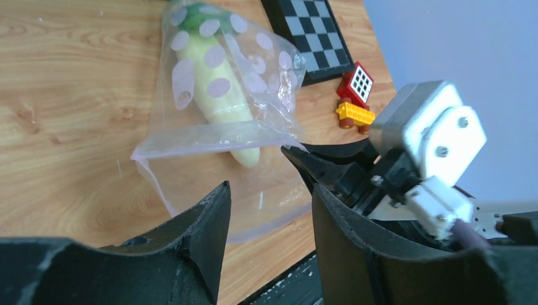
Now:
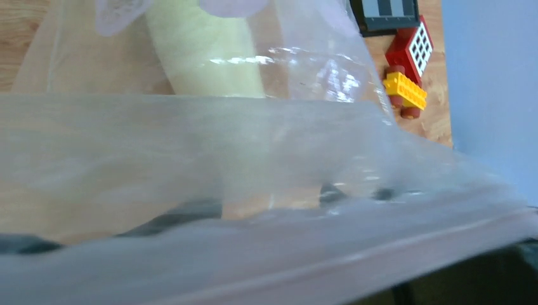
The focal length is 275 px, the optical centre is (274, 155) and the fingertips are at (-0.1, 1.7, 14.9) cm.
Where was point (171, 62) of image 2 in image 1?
[206, 113]
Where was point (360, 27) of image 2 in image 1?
[305, 78]
